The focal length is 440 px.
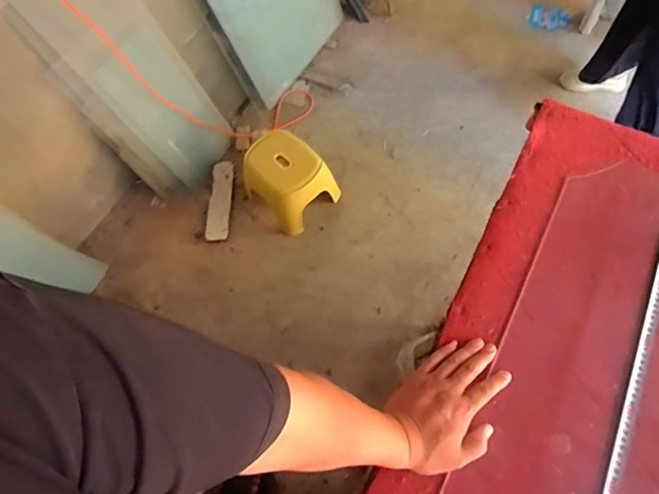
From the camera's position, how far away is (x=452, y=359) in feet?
2.07

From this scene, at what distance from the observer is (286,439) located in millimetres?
381

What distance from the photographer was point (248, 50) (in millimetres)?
2253

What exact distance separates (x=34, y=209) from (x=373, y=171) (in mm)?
1214

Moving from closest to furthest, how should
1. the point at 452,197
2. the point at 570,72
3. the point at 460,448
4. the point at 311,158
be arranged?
the point at 460,448 → the point at 311,158 → the point at 452,197 → the point at 570,72

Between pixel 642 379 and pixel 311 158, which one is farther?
pixel 311 158

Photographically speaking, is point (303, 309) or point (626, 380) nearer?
point (626, 380)

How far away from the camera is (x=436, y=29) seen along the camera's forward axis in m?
2.09

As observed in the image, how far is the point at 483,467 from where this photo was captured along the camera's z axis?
591 millimetres

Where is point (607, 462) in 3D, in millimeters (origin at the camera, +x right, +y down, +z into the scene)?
(354, 272, 579)

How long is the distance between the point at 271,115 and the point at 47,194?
0.90 m

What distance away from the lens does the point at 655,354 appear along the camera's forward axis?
627 millimetres

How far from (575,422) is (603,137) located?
19.65 inches

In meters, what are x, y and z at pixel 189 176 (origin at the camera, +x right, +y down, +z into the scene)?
(-0.563, -0.291, 1.794)

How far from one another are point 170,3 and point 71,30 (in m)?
0.49

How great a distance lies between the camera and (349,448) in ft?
1.54

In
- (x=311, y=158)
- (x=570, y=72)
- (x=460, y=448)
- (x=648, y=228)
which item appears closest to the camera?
(x=460, y=448)

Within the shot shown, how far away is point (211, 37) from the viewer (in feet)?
6.00

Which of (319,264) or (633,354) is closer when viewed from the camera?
(633,354)

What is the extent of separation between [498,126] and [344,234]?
0.85 meters

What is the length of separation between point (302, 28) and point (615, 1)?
1453mm

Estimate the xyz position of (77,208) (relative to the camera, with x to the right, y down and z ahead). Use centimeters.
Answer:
(-91.4, -14.8, 163.7)

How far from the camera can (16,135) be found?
1.39m
